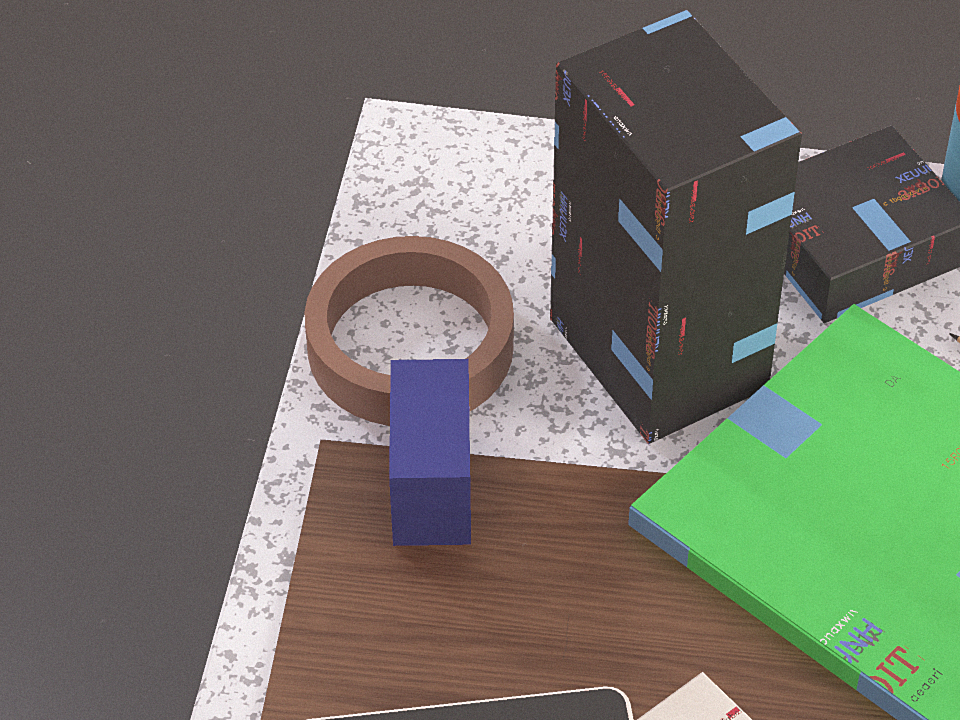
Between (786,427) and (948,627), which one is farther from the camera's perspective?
(786,427)

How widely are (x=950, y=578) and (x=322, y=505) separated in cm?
27.6

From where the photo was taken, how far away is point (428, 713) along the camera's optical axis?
1039 millimetres

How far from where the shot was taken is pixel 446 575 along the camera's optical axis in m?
1.093

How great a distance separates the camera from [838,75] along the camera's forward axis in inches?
90.10

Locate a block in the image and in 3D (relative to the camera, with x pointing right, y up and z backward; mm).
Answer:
(430, 452), at (-21, -39, -1075)

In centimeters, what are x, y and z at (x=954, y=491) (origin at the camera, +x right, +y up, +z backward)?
(20.8, -5.8, -110.4)

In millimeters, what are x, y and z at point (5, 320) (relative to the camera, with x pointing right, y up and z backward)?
(-397, 33, -2106)

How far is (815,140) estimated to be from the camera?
2236mm

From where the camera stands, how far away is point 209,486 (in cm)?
199.4

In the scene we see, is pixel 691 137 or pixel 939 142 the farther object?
pixel 939 142

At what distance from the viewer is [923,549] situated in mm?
1084

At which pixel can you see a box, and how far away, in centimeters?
(669, 222), 102.9 centimeters

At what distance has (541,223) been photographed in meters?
1.230

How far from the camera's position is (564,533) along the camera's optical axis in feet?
3.633

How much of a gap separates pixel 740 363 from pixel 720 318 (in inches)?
1.63

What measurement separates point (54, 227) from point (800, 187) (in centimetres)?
110.5

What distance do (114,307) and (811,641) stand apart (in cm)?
115.9

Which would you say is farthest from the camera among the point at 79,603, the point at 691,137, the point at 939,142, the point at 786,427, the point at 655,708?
the point at 939,142
